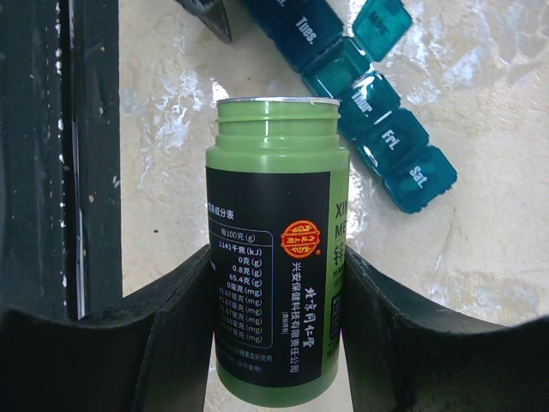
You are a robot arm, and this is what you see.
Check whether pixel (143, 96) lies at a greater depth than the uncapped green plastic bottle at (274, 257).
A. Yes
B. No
A. Yes
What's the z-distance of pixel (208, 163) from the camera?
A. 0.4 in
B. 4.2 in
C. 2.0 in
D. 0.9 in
B. 4.2 in
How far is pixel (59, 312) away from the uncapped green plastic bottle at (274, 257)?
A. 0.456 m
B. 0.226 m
B. 0.226 m
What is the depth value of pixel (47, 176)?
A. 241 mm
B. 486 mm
A. 241 mm
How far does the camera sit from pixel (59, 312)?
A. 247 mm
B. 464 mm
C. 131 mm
A. 247 mm
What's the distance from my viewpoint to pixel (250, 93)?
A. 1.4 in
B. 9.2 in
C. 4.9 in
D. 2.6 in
B. 9.2 in
